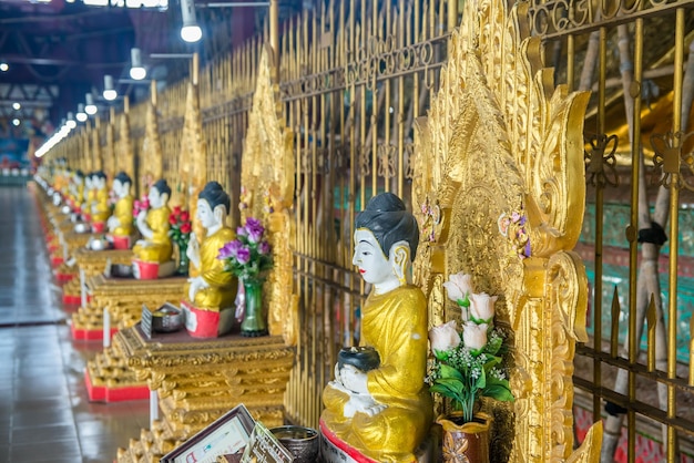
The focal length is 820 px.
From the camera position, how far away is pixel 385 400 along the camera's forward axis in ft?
9.12

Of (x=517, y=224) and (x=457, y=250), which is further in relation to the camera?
(x=457, y=250)

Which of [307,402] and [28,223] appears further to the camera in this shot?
[28,223]

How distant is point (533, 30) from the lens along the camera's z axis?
2951 millimetres

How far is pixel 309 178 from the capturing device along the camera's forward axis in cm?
543

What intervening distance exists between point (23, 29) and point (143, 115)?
244 inches

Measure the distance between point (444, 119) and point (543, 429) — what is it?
1.20 m

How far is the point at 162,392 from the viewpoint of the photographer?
14.9 ft

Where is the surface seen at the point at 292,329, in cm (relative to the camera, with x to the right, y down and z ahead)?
(-31, 55, 462)

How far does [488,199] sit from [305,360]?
2.82 m

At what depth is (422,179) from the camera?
3240 mm

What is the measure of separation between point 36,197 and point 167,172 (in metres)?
24.8

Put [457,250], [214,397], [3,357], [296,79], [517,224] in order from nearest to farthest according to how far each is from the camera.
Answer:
[517,224] → [457,250] → [214,397] → [296,79] → [3,357]

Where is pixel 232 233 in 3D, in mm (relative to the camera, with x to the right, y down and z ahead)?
(-689, 10, 4938)

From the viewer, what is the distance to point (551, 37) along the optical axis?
2852 millimetres

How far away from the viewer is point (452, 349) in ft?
8.65

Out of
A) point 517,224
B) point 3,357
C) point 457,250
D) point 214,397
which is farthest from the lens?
point 3,357

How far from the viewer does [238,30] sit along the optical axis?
8531 mm

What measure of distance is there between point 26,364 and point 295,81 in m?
3.76

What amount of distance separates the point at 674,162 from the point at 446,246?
3.29 ft

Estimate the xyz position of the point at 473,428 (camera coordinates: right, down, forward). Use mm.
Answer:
(399, 619, 2588)

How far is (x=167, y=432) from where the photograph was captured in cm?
469

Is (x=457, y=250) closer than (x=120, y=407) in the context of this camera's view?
Yes
